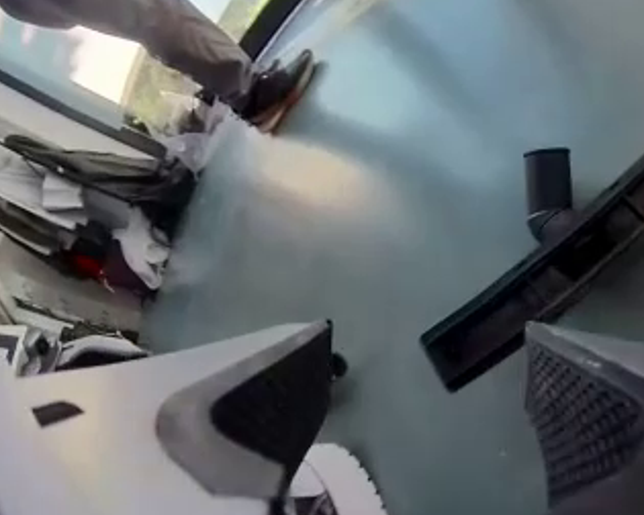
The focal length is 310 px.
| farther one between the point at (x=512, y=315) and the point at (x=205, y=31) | The point at (x=205, y=31). |
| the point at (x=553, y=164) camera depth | 0.175 meters. |
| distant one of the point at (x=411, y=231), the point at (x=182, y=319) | The point at (x=182, y=319). |
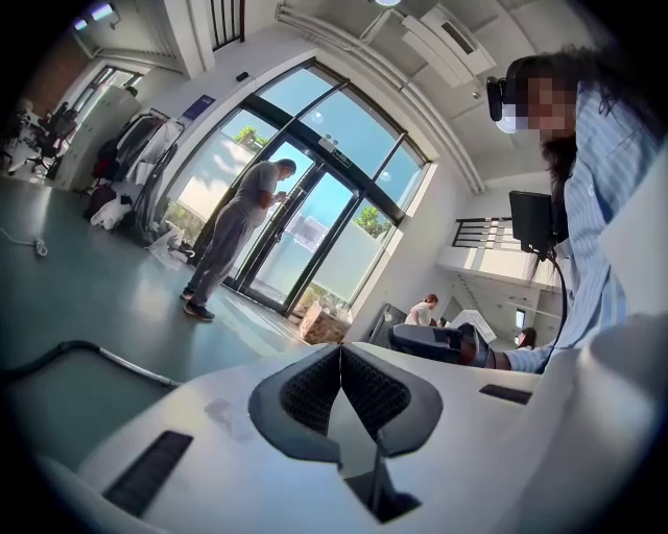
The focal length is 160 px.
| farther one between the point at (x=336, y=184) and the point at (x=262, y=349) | The point at (x=336, y=184). |
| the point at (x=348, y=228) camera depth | 2.533 meters. |
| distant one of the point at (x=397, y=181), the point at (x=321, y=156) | The point at (x=397, y=181). |
